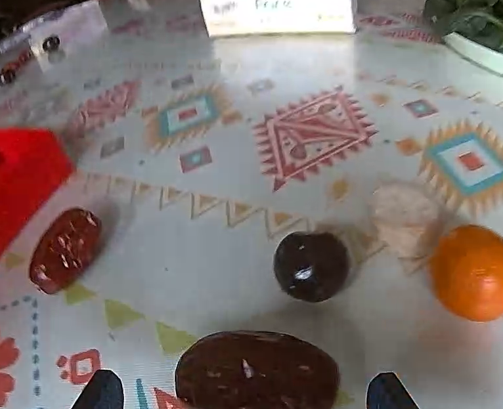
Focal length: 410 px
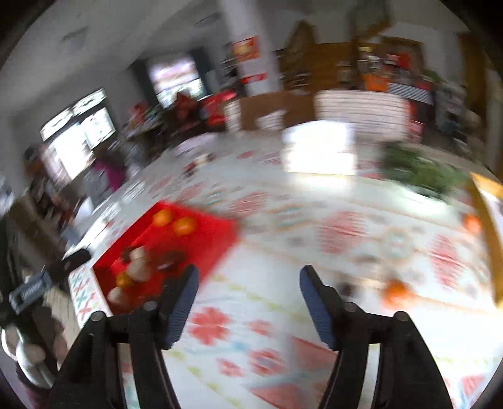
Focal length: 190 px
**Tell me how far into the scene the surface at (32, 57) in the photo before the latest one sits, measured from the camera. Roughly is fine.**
I'd estimate 53 centimeters.

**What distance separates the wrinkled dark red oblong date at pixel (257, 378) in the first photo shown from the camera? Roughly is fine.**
11 centimeters from the camera.

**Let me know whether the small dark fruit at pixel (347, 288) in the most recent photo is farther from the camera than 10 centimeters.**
Yes

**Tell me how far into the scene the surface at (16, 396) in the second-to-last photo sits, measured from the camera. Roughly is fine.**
Somewhere near 14 centimeters.

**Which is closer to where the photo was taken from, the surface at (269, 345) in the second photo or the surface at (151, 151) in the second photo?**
It's the surface at (269, 345) in the second photo.

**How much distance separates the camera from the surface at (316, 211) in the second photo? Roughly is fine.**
Close to 31 centimeters.

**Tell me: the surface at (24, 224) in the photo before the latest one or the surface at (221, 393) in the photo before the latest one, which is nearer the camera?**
I'd say the surface at (221, 393) in the photo before the latest one.

